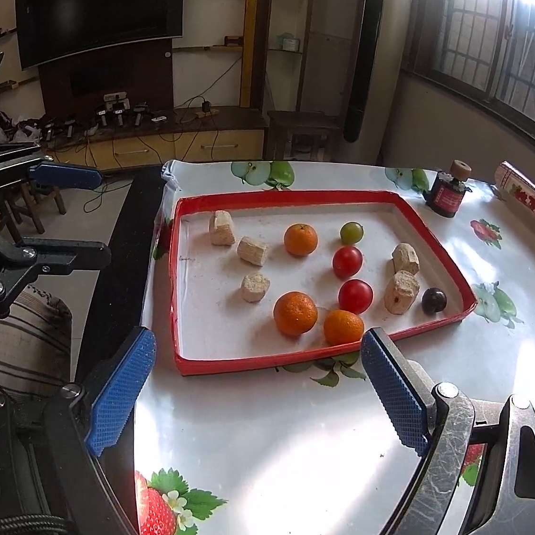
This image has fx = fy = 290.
Question: After mirroring the image left-to-right, would the orange at pixel x=295, y=312 sit to the left or right of the pale chunk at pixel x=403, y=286?
Answer: Right

Question: Does a tool sliding straight from the pale chunk to the orange at pixel x=295, y=312 move toward the image's right edge?
Answer: No

